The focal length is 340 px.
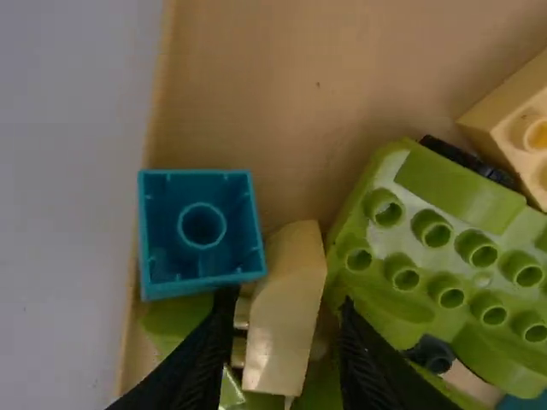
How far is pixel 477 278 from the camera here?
0.099 metres

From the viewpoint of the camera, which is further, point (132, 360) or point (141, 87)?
point (132, 360)

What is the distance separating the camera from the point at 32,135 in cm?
11.6

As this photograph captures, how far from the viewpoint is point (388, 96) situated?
10.5 cm

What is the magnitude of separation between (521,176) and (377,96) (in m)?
0.047

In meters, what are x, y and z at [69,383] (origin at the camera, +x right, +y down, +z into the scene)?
(-0.104, 0.086, 0.162)

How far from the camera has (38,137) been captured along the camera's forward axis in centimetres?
11.6

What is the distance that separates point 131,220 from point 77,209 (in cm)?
2.1

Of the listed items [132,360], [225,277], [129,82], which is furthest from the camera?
[132,360]

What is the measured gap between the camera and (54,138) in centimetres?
11.6

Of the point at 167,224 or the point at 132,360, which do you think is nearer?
the point at 167,224

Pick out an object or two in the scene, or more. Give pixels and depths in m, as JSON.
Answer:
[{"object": "pale yellow block", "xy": [286, 330], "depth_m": 0.098}]

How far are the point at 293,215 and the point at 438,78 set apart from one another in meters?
0.064

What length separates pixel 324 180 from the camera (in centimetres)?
11.5

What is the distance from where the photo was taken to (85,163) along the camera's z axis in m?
0.119

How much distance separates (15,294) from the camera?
14.2 cm

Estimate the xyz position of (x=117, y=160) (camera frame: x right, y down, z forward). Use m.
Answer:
(-0.058, -0.017, 0.118)

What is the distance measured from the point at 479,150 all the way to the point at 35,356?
0.676 feet
